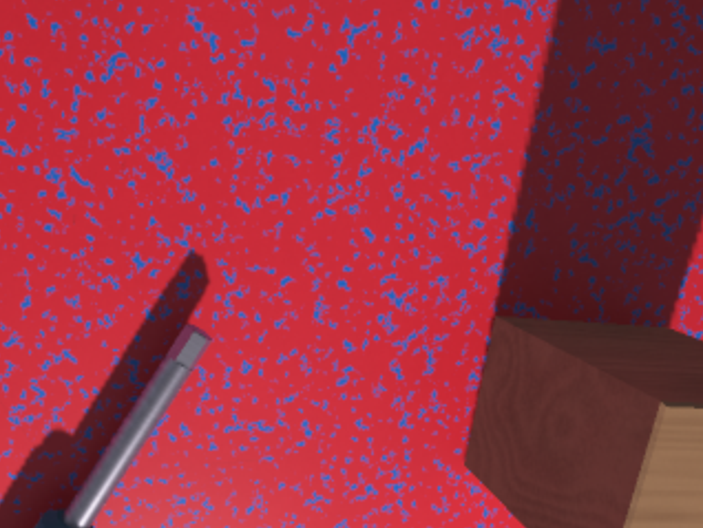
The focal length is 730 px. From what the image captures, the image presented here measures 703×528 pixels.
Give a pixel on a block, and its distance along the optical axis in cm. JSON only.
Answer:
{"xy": [670, 460], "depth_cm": 15.9}

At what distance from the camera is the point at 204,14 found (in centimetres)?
18.9

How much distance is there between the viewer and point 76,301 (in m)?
0.19

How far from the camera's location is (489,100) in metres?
0.21

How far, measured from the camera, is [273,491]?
0.22m

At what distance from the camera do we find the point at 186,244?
19.6cm

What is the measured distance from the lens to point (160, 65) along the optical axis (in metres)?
0.19

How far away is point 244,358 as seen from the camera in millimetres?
206

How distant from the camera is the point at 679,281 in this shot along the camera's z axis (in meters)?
0.24
